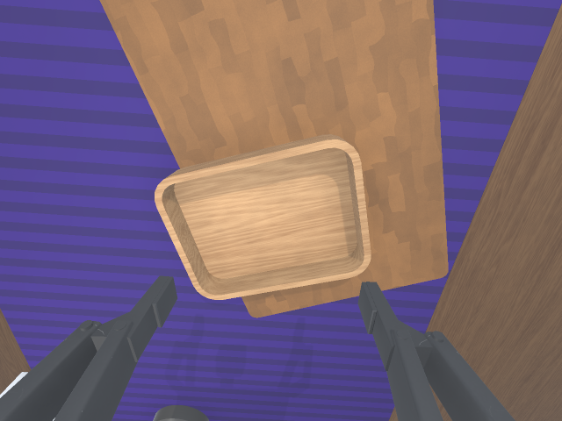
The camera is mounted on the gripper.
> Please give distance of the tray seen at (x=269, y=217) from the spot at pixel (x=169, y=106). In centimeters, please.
13.6 centimeters
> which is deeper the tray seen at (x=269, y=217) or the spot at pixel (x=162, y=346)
the spot at pixel (x=162, y=346)
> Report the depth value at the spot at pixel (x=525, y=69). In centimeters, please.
20.9 centimeters
